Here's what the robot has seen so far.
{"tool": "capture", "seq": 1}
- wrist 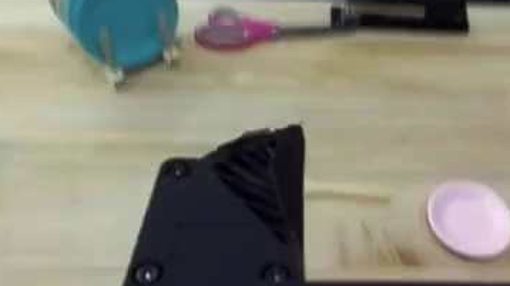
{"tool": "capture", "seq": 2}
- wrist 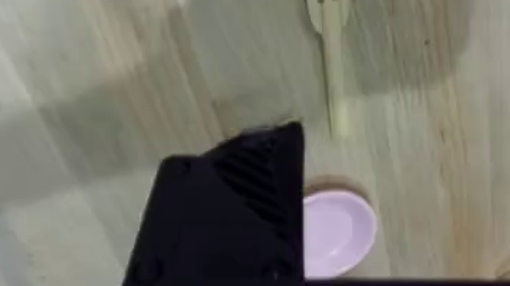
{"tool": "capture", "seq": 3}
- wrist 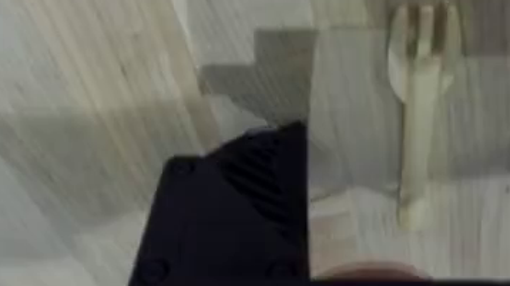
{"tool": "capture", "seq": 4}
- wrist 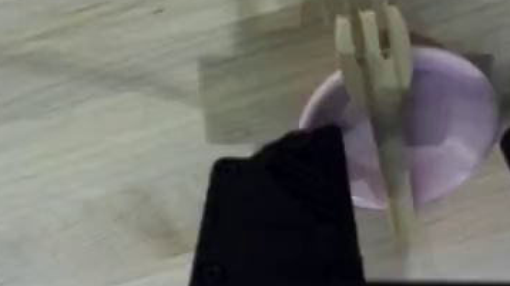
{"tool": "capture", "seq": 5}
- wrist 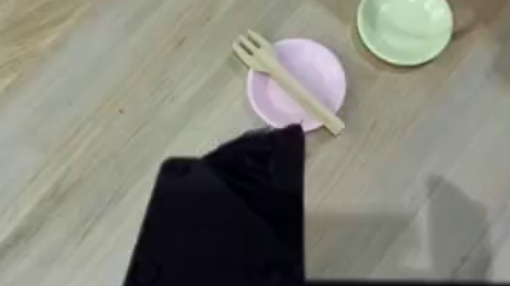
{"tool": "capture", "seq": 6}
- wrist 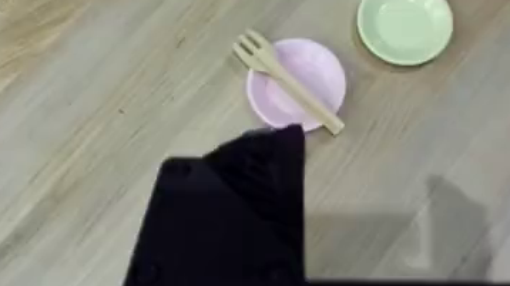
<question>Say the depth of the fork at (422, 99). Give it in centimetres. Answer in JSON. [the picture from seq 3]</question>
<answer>{"answer_cm": 19.2}</answer>
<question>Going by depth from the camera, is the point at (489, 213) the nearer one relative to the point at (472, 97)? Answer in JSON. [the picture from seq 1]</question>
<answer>{"answer": true}</answer>
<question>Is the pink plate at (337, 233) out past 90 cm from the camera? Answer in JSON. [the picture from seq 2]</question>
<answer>{"answer": false}</answer>
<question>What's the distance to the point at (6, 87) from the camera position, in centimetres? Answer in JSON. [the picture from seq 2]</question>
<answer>{"answer_cm": 29.1}</answer>
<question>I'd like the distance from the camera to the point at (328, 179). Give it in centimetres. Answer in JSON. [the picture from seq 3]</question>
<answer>{"answer_cm": 22.4}</answer>
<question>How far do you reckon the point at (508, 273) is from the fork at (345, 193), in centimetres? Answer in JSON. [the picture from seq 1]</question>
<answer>{"answer_cm": 15.9}</answer>
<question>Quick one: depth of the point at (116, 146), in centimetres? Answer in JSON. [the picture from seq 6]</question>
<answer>{"answer_cm": 42.3}</answer>
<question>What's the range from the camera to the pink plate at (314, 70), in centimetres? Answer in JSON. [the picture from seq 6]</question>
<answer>{"answer_cm": 41.7}</answer>
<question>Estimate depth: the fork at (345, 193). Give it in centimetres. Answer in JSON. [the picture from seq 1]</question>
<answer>{"answer_cm": 50.0}</answer>
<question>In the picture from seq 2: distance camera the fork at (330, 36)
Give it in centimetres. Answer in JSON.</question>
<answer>{"answer_cm": 30.4}</answer>
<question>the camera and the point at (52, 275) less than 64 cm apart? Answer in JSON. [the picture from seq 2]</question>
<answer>{"answer": true}</answer>
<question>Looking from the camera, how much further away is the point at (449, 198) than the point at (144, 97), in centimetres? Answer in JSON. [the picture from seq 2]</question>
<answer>{"answer_cm": 8.3}</answer>
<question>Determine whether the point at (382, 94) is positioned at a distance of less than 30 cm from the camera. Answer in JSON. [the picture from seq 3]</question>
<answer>{"answer": true}</answer>
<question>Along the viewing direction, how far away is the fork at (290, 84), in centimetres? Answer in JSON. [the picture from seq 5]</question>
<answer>{"answer_cm": 40.8}</answer>
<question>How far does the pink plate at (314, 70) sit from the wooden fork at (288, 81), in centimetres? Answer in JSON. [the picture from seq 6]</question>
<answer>{"answer_cm": 2.6}</answer>
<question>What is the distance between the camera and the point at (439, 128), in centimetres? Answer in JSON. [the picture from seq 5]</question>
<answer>{"answer_cm": 40.4}</answer>
